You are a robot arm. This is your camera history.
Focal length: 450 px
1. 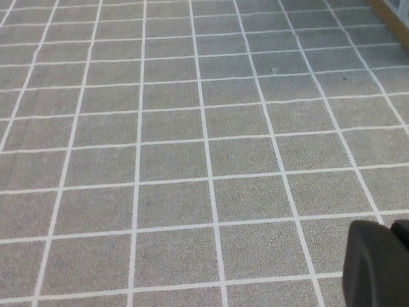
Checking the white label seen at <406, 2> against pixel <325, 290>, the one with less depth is pixel <325, 290>.
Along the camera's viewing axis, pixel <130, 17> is 19.3 inches out.
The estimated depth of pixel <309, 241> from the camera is 10.4 inches.
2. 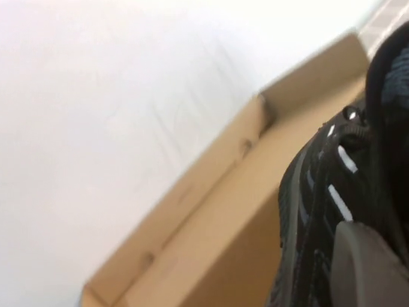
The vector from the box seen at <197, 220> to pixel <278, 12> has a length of 11.3 inches.
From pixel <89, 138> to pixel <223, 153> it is 6.5 inches.
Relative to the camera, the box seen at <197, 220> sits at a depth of 19.4 inches.
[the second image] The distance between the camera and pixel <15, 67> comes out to 16.5 inches.
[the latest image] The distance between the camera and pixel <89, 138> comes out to 19.0 inches.
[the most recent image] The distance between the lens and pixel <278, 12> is 23.0 inches.
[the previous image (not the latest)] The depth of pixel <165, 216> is 11.1 inches.
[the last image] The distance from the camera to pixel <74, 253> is 20.2 inches.
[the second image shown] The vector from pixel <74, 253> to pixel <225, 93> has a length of 10.2 inches.
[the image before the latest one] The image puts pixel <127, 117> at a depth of 14.1 inches.
